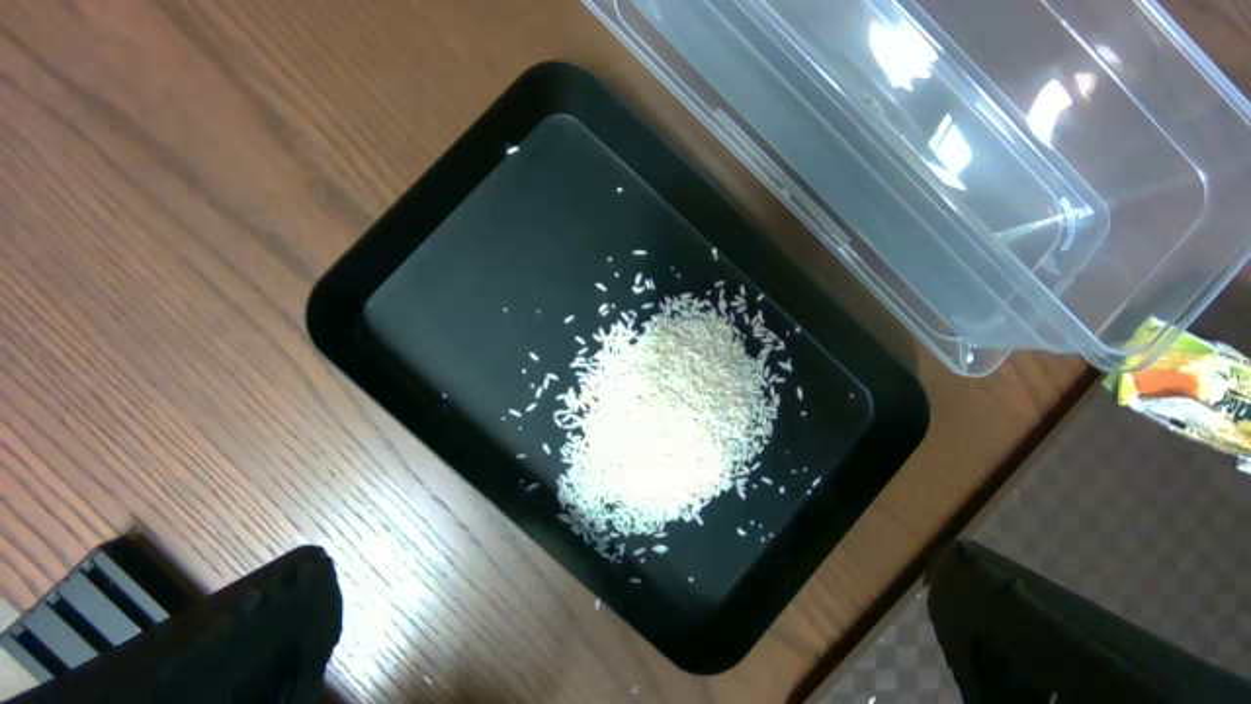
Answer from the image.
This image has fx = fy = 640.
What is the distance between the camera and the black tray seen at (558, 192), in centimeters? It's roughly 34.8 centimeters from the lens.
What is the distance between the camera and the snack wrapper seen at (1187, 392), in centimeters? It's roughly 35.9 centimeters from the lens.
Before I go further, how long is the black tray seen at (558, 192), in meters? Looks like 0.295 meters.
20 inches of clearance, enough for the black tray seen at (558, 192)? yes
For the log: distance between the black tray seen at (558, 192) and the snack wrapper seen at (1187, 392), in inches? About 14.8 inches.
